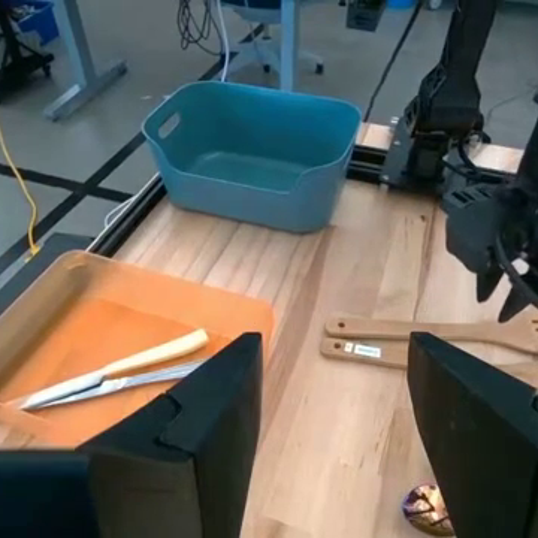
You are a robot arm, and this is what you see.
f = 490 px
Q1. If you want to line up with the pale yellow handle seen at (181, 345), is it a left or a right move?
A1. Left.

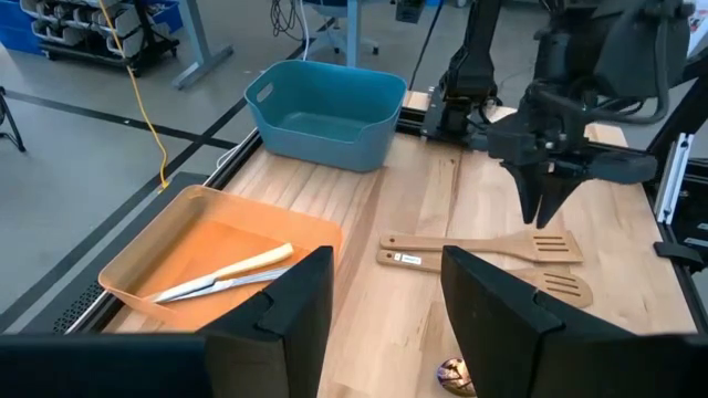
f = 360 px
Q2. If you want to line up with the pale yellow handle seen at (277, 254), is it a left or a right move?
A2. Left.

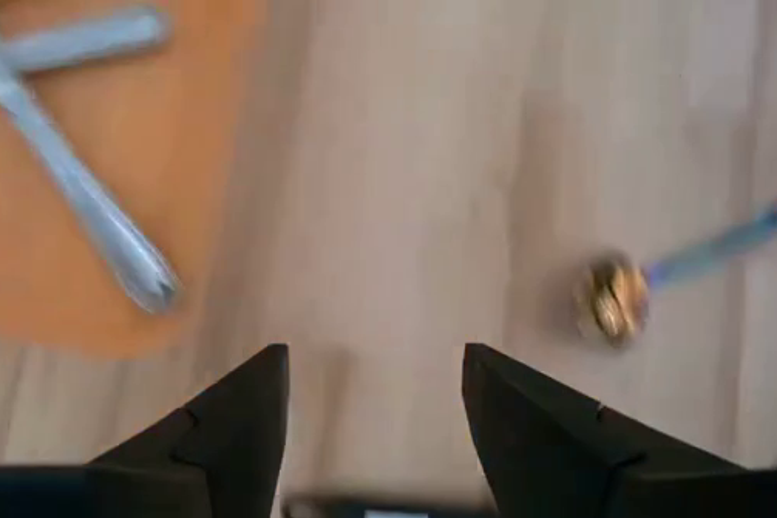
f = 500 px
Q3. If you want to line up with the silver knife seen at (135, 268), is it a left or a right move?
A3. Left.

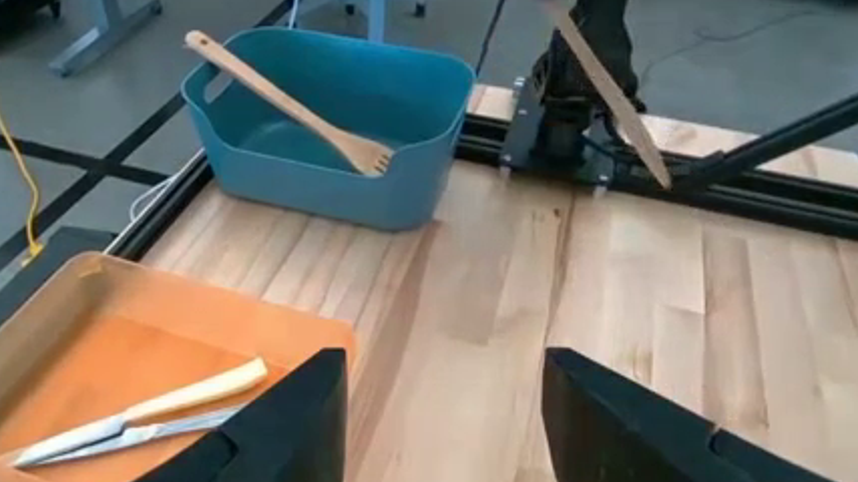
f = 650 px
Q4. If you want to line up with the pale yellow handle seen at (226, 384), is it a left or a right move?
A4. Left.

